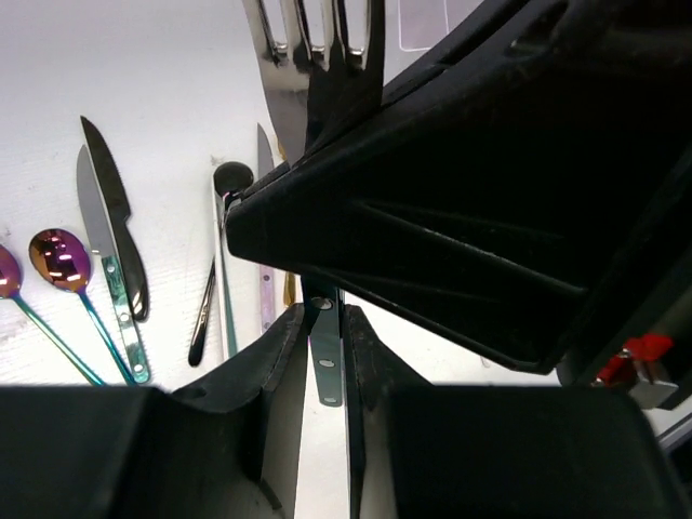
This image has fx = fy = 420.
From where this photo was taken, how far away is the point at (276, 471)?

Its depth is about 7.6 cm.

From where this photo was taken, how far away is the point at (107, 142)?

Its depth is about 40.8 cm.

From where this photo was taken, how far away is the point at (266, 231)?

Its depth is about 9.5 cm.

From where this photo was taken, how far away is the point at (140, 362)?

Its depth is about 34.3 cm.

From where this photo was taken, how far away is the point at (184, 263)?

Its depth is about 38.6 cm.

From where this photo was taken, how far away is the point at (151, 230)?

Its depth is about 38.9 cm.

